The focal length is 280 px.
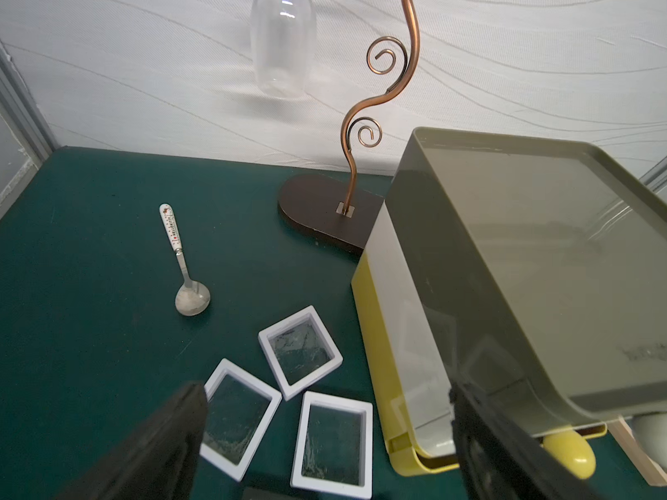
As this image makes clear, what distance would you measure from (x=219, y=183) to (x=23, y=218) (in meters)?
0.242

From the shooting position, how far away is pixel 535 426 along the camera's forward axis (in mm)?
137

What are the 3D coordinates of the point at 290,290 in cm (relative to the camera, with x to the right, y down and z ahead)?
(-5.6, 4.8, 35.7)

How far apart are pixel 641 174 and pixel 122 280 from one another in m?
1.037

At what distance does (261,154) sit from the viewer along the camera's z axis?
49.6 centimetres

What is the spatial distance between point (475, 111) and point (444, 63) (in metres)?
0.108

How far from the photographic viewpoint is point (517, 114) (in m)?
0.511

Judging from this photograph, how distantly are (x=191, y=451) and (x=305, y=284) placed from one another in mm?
281

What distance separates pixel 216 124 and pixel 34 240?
277 mm

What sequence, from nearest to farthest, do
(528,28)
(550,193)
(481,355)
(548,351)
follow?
1. (548,351)
2. (481,355)
3. (550,193)
4. (528,28)

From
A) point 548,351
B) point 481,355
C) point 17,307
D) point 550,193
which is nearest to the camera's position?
point 548,351

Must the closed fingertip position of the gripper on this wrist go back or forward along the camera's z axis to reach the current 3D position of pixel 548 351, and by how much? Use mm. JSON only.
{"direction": "forward", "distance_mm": 39}

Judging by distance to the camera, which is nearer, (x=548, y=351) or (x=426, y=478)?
(x=548, y=351)

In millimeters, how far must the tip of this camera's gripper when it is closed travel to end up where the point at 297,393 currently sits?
211

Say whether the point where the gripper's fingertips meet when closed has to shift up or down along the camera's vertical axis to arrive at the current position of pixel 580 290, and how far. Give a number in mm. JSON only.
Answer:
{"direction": "up", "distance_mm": 27}

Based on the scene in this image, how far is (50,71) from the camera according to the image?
0.367 meters

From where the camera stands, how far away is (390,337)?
0.890 ft

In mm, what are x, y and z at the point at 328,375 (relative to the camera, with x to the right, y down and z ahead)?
(-6, 126, 306)

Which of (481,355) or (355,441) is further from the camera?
(355,441)

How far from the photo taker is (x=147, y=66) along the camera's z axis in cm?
38.1

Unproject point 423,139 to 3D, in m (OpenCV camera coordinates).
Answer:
(0.073, -0.085, 0.230)

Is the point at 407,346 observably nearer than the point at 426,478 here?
Yes

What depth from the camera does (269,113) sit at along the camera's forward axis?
1.473 feet

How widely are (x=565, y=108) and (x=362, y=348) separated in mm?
555

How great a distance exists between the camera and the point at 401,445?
0.254 metres

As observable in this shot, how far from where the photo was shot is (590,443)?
1.044 ft

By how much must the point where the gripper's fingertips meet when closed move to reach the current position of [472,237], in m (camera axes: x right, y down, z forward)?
(0.083, -0.055, 0.070)
